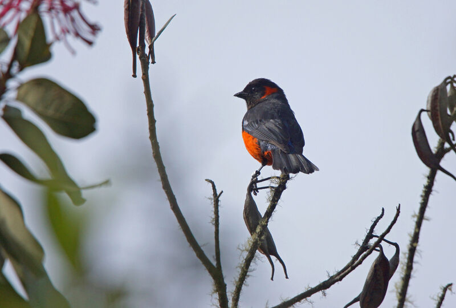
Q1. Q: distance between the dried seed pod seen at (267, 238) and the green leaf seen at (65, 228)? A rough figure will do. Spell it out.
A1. thirty-seven centimetres

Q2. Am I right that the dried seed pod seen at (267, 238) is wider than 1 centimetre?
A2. yes

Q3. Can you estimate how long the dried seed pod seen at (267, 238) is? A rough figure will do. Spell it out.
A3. twelve centimetres

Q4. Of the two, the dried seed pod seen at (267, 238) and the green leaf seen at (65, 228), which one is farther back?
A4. the dried seed pod

